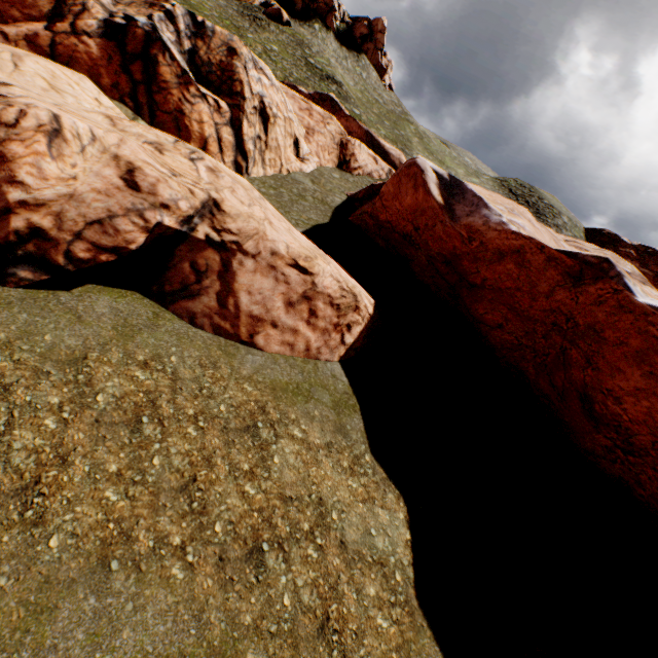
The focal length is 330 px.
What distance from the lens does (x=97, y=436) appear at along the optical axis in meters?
7.64

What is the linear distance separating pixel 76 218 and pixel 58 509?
7.36 m

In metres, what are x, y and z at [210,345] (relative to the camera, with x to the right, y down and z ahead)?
(-3.93, 0.56, 10.88)

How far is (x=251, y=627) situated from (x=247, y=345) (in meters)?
7.44

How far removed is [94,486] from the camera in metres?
7.02

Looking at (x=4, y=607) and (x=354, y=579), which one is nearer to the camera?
(x=4, y=607)

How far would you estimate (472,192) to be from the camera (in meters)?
17.1

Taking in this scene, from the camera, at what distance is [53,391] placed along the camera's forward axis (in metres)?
7.82

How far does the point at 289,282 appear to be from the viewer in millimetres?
12281

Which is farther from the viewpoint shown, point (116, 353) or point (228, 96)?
point (228, 96)

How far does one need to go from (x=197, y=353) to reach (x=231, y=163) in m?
14.1

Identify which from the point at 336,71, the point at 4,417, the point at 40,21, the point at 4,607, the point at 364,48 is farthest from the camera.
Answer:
the point at 364,48

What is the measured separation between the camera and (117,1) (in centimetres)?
1728

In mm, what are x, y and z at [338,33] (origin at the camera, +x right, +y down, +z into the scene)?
(1738, -52587, 58531)

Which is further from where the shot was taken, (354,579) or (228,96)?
(228,96)

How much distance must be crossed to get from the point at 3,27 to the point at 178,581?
75.9 feet

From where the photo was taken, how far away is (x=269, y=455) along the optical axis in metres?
9.18

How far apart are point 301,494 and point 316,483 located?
52 cm

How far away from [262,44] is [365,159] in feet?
92.6

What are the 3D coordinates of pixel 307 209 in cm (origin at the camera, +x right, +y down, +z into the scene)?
(-135, -769, 2112)

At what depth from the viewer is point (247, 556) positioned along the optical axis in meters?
7.39

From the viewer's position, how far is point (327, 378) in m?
12.1

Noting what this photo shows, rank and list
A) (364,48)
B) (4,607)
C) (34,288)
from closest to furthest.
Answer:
1. (4,607)
2. (34,288)
3. (364,48)
